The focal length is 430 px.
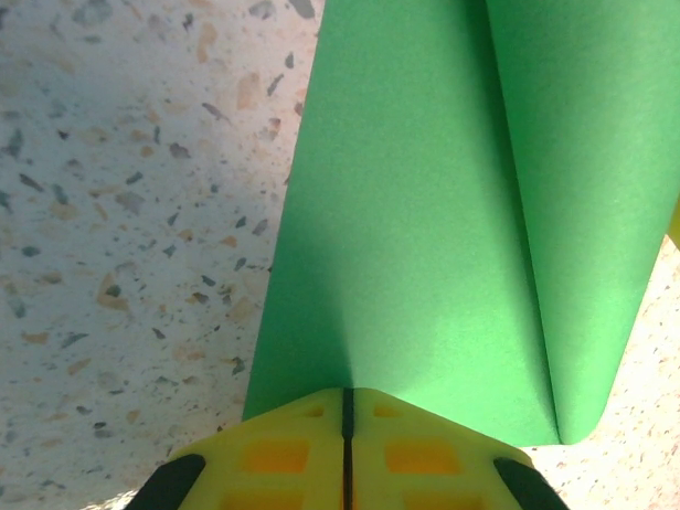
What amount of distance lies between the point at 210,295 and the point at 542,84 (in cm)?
6.5

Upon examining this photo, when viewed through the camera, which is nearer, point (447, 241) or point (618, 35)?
point (618, 35)

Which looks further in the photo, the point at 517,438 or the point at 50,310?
the point at 517,438

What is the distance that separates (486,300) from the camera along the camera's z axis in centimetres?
9.9

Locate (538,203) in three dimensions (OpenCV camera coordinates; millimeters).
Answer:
(40, -10, 85)

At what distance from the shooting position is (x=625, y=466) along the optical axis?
0.171 metres

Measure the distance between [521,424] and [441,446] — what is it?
0.072m

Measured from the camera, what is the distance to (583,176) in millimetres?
77

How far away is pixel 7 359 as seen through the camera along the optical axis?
0.205ft

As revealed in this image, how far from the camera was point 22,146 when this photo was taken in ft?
0.178

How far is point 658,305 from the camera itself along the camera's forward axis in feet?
0.449

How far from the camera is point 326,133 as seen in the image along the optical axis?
0.070 metres

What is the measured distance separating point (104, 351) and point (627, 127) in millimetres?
93

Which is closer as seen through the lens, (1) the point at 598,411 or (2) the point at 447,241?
(2) the point at 447,241

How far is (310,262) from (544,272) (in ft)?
0.178

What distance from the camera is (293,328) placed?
8.1cm

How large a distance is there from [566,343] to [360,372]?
5.4cm

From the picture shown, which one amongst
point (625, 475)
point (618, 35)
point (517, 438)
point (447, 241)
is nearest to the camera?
point (618, 35)

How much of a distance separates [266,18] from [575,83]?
0.161ft

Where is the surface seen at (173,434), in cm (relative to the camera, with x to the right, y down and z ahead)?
(-3.0, 3.3, 7.9)

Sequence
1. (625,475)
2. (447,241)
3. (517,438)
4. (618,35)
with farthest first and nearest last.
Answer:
(625,475)
(517,438)
(447,241)
(618,35)

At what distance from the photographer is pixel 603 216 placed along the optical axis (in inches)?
3.16

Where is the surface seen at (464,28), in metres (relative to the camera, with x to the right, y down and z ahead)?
(0.021, -0.039, 0.072)
